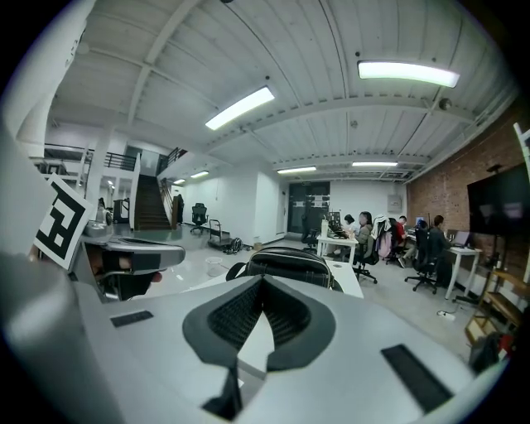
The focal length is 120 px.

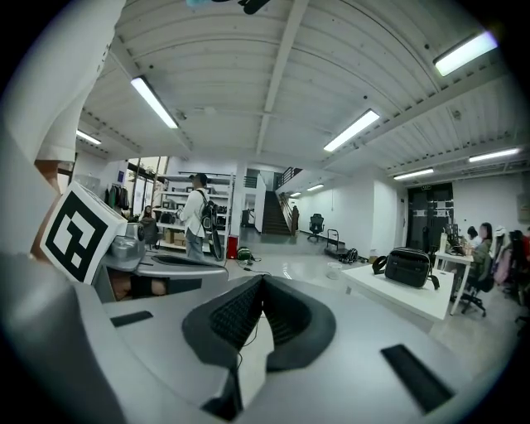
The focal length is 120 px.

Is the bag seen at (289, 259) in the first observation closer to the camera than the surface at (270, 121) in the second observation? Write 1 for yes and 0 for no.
1
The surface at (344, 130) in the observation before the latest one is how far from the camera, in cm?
Approx. 198 centimetres.
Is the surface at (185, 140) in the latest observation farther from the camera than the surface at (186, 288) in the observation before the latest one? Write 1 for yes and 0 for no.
1
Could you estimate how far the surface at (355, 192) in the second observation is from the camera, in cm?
Approx. 345 centimetres.
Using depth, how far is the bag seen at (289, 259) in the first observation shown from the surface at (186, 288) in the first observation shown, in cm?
Approx. 182 centimetres.
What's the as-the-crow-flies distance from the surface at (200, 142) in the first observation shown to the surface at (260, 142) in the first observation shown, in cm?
Approx. 160 centimetres.
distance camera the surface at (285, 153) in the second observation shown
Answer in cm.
Approx. 328 centimetres.
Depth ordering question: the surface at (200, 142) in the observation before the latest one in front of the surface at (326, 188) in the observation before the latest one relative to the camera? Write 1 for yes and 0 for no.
1
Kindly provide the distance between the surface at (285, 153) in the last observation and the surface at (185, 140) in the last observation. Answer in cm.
Approx. 265 centimetres.
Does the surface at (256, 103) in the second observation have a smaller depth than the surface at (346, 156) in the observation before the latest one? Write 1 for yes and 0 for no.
1
